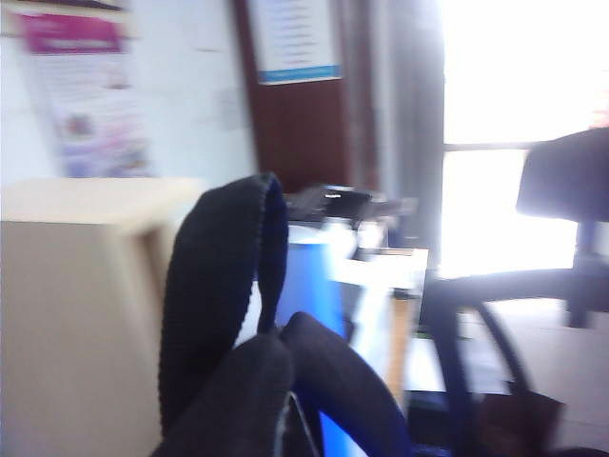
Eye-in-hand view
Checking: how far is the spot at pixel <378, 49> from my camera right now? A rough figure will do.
215 cm
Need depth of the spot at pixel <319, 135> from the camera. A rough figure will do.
191 cm
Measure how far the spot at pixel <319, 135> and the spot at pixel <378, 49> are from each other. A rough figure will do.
61 cm
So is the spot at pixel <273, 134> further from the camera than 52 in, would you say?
yes
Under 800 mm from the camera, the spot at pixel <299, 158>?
no
